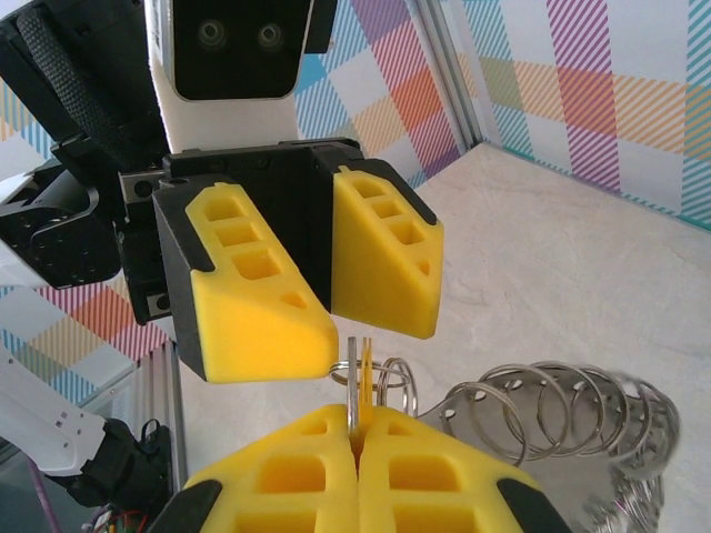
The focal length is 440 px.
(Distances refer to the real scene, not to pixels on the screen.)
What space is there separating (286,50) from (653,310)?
0.49 m

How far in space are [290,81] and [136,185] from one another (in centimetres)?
6.4

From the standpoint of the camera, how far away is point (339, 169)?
154 millimetres

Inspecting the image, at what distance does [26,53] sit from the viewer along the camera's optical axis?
0.598 feet

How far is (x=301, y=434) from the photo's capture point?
0.08 m

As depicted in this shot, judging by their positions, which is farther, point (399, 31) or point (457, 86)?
point (457, 86)

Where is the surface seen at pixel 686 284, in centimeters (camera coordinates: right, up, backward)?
(36.4, -1.8, -46.9)

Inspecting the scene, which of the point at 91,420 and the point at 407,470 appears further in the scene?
the point at 91,420

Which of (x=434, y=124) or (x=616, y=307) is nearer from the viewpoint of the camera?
(x=616, y=307)

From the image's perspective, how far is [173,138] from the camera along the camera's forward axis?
0.15 m

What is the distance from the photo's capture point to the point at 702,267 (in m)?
0.47

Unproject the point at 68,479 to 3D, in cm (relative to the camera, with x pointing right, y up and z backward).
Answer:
(-32.6, -24.4, -49.9)

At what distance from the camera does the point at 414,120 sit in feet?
2.75

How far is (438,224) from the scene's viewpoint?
14.4cm

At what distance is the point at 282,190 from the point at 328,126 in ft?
2.15

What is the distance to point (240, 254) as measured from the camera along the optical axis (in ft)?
0.36

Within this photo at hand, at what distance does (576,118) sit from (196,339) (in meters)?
0.65
